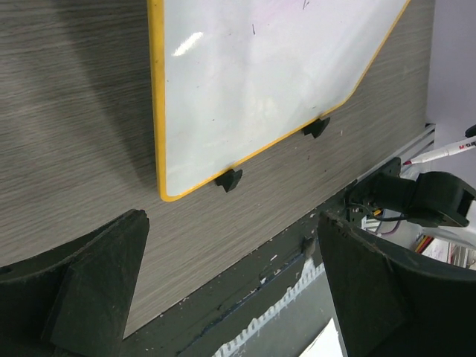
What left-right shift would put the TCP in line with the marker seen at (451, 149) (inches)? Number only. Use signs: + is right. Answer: +7.5
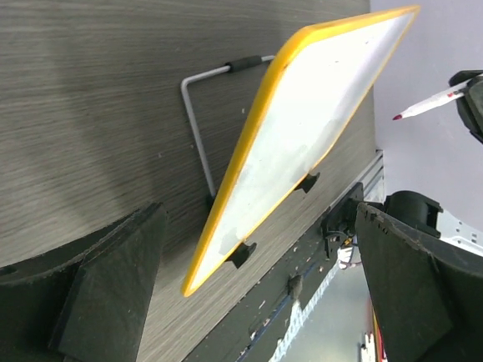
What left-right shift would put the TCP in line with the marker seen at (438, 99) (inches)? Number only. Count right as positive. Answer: +5.4
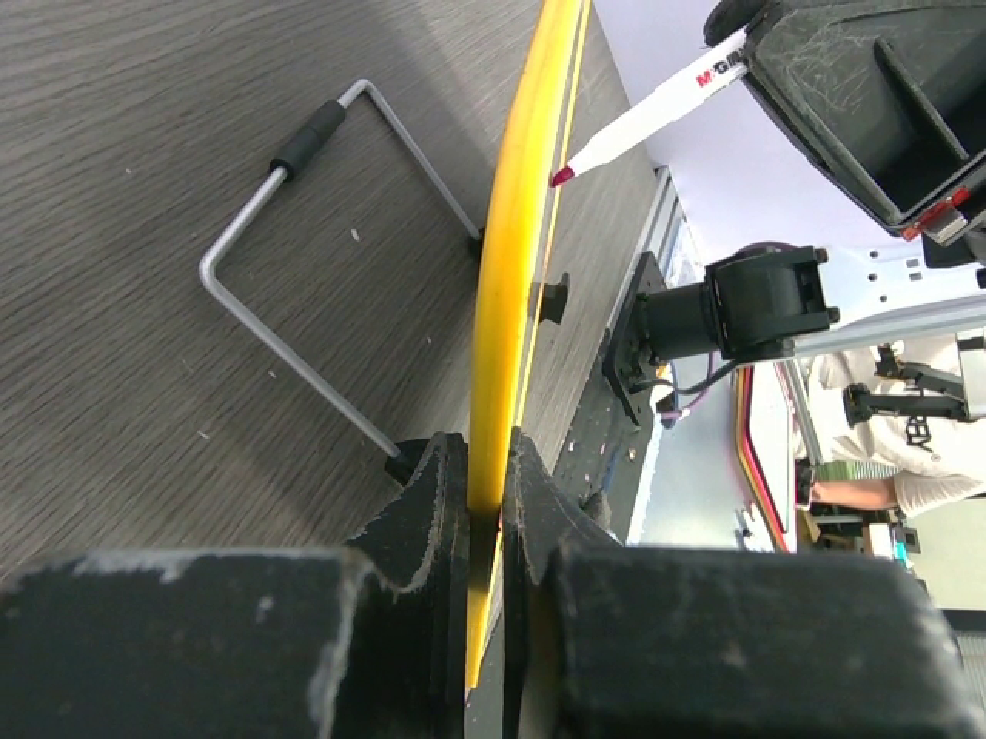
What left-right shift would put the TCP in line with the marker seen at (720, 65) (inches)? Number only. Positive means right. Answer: +2.5
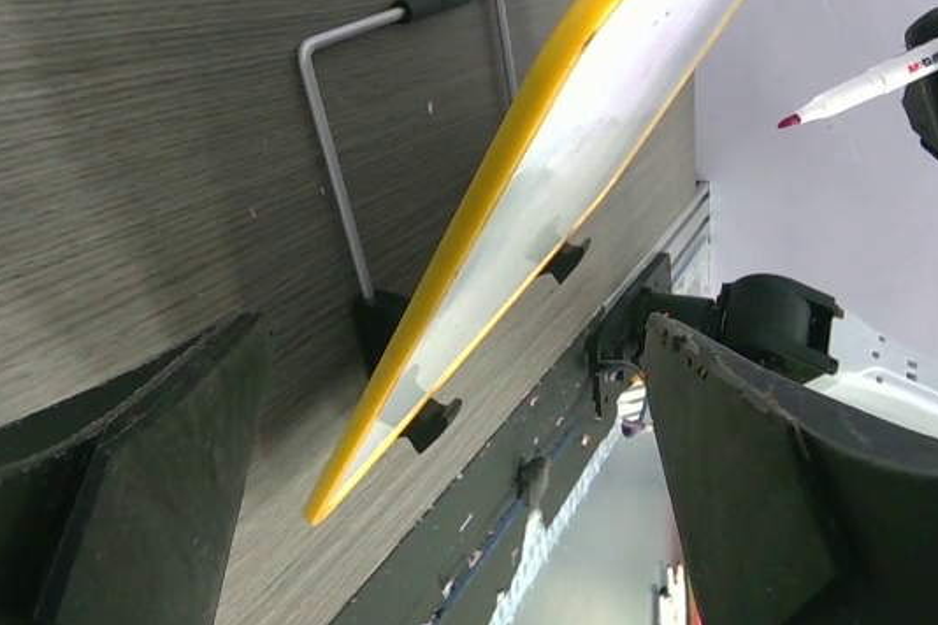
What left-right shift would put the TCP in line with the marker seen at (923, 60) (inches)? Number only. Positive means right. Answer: +6.1
